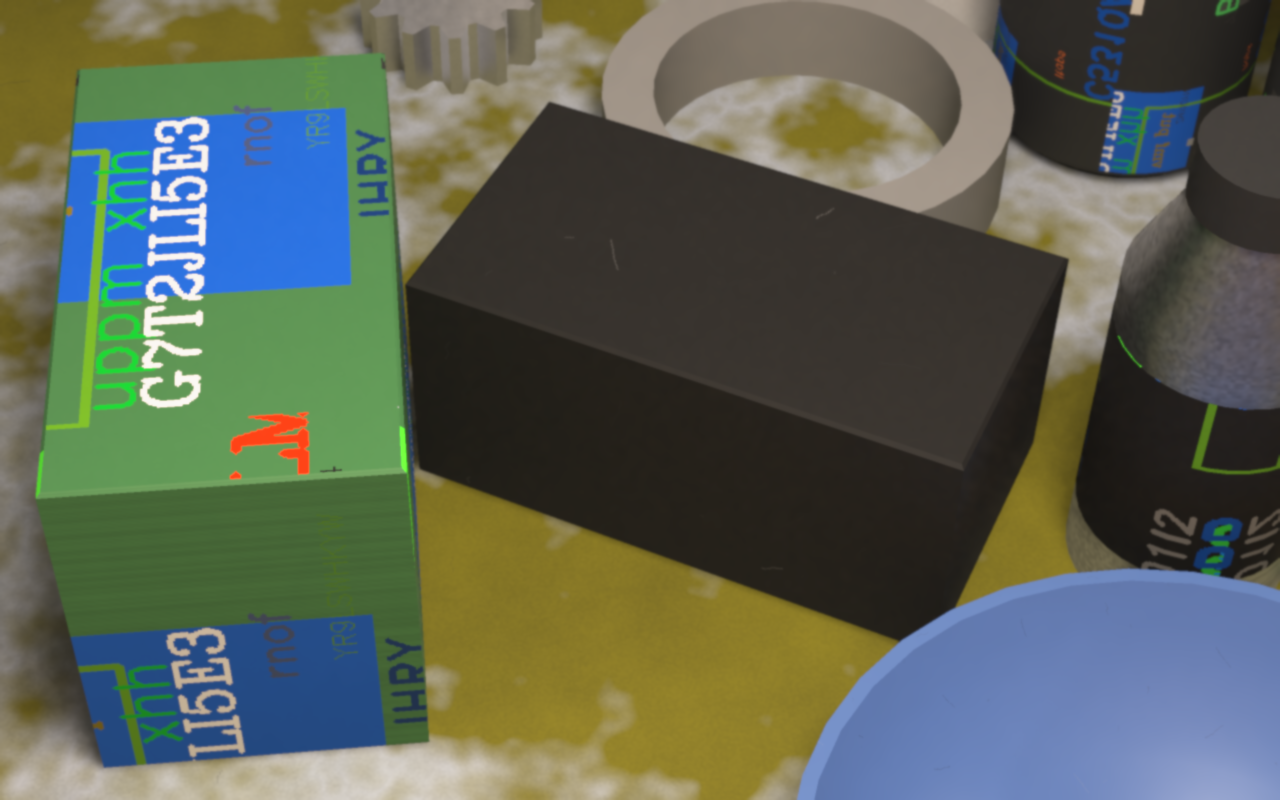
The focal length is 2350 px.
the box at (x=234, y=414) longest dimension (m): 0.144
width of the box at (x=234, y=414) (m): 0.065
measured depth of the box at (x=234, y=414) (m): 0.420
